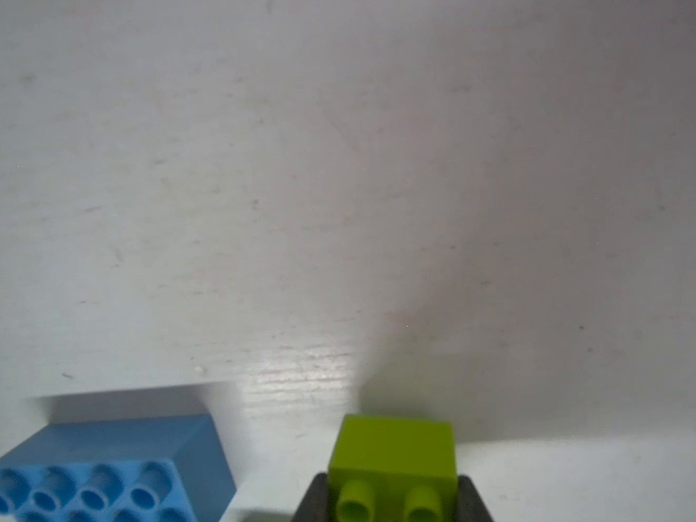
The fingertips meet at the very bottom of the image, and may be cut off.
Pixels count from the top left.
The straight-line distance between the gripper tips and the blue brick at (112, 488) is 7.8 centimeters.
